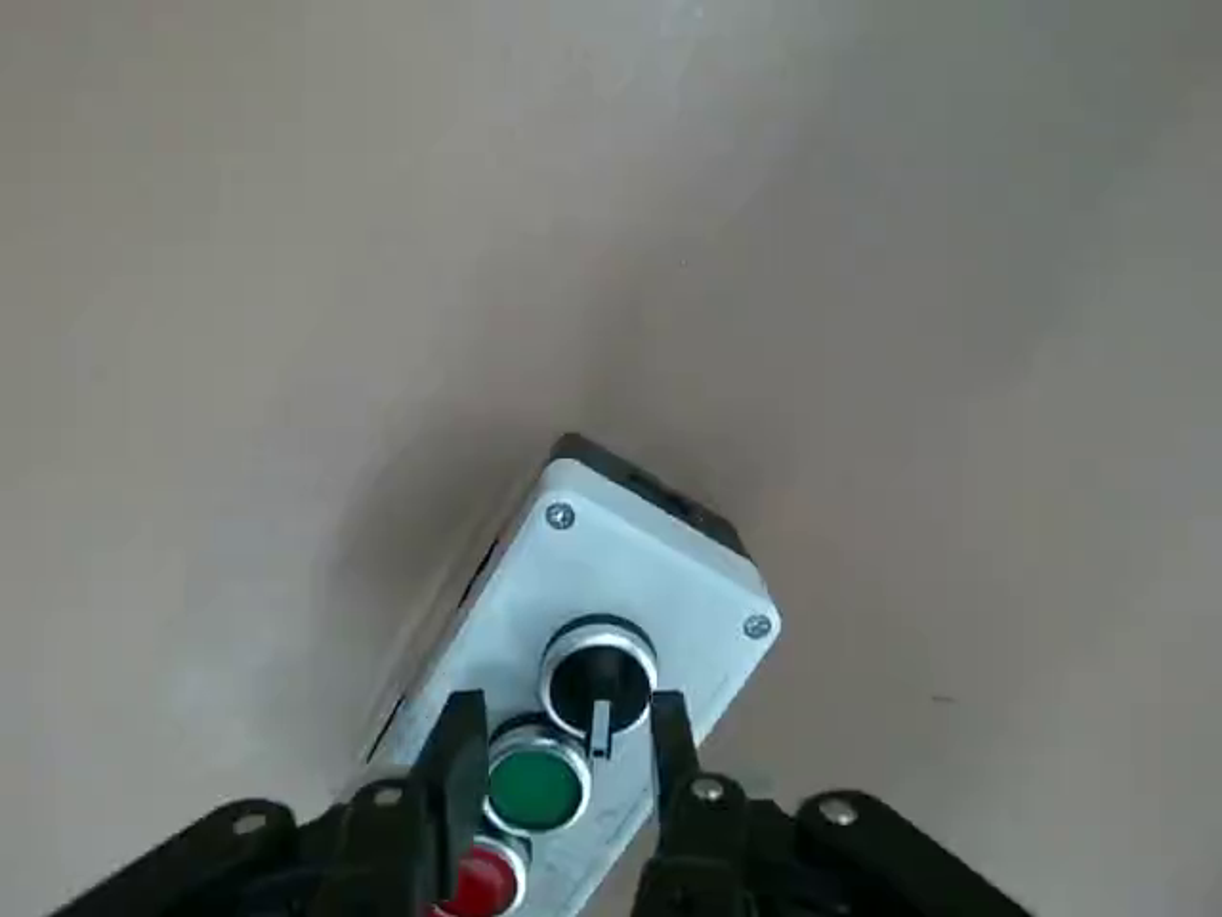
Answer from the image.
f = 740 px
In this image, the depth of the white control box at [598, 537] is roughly 179 mm.
